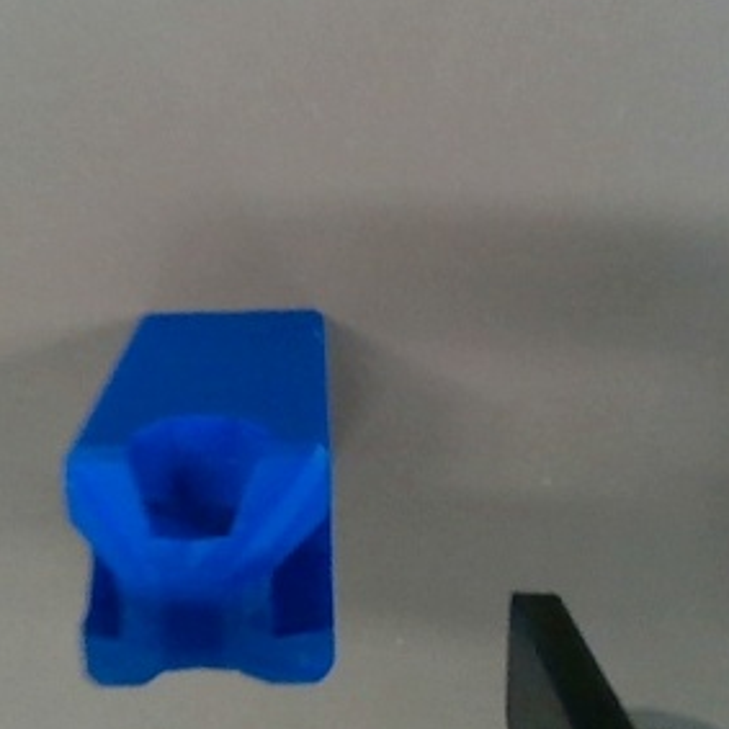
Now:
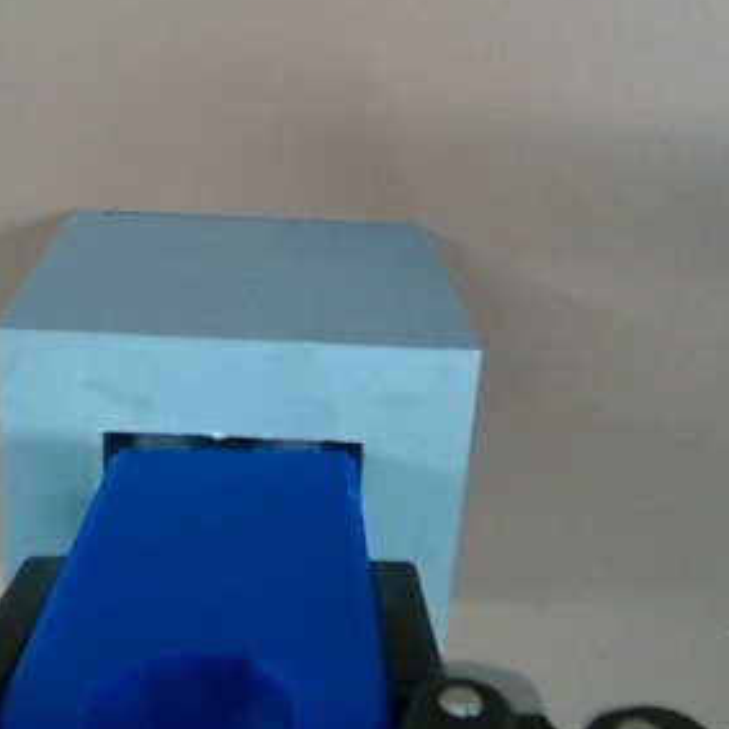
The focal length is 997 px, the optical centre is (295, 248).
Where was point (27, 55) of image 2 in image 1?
out of view
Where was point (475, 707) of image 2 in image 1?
on the gripper
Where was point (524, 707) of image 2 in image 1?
on the gripper
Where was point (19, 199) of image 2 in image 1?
out of view
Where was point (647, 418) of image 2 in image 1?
out of view
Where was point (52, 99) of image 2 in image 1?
out of view
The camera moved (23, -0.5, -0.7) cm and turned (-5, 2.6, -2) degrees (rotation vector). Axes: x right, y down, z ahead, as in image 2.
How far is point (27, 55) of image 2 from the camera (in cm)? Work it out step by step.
Same point in image 1: out of view, so can't triangulate
Depth ≈ 24.0 cm
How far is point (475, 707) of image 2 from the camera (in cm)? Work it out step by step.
Same point in image 1: it moves with the camera, so can't triangulate
Depth ≈ 10.3 cm
